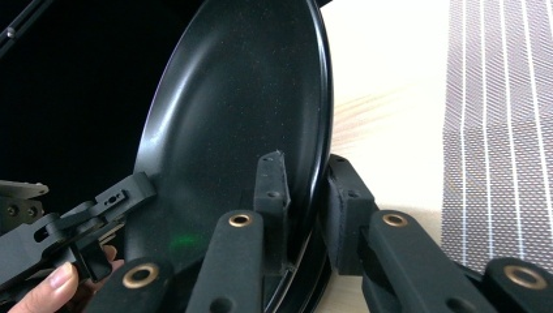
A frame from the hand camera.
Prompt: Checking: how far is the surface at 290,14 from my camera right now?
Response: approximately 5.6 in

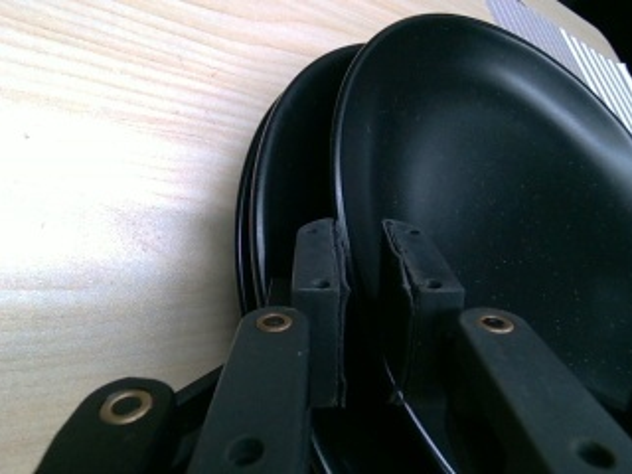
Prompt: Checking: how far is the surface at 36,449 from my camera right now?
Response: approximately 3.8 in

